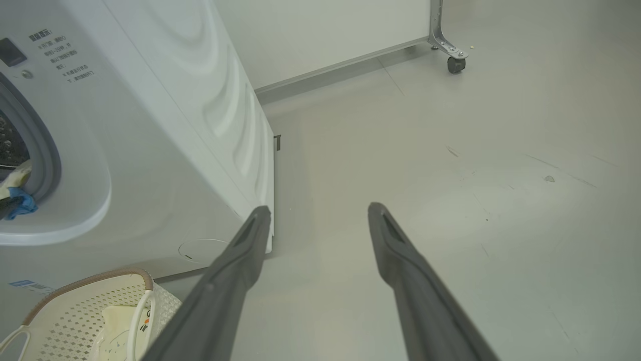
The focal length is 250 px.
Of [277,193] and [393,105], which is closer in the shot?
[277,193]

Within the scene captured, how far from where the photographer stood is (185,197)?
35.8 centimetres

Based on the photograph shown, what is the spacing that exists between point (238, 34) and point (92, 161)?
61.5 centimetres

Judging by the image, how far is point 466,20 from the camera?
1022mm

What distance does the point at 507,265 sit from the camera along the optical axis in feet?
1.35

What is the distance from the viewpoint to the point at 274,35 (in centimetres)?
77.4

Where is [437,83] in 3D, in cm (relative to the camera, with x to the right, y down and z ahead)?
(38.4, -31.4, 78.8)

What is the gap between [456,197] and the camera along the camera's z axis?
0.52 meters

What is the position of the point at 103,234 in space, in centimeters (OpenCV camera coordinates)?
(-35.5, 8.7, 39.6)

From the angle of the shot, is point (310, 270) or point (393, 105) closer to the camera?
point (310, 270)

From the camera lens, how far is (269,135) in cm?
72.0

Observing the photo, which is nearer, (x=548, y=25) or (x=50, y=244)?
(x=50, y=244)

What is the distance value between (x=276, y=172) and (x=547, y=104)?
0.75 m

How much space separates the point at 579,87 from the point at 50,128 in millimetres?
1110

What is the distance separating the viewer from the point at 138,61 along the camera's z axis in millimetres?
252

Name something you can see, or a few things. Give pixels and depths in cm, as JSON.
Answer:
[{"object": "caster wheel", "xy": [454, 64], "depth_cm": 79.4}]

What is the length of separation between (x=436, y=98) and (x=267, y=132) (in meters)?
0.52

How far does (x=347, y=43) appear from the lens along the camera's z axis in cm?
83.9
